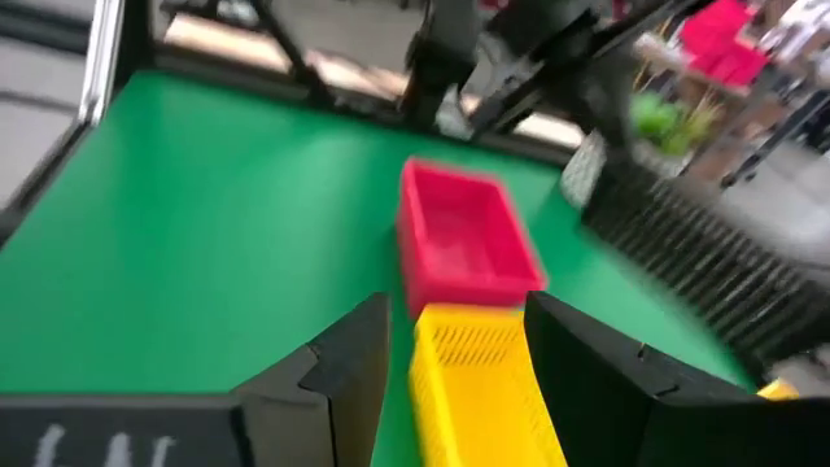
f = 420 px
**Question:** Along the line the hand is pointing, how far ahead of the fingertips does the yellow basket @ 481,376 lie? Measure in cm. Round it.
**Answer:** Roughly 18 cm.

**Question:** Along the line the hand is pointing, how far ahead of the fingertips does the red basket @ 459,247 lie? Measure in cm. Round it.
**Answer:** Roughly 32 cm.

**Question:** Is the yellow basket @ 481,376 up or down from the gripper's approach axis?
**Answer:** It's down in the gripper's frame.

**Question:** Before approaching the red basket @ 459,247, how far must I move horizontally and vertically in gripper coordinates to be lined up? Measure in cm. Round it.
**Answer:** It's 3 cm to the right and 11 cm down.

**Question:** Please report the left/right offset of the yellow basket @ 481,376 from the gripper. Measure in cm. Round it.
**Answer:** My estimate is 4 cm to the right.

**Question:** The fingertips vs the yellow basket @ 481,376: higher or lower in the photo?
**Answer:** In the photo, the fingertips appear higher than the yellow basket @ 481,376.

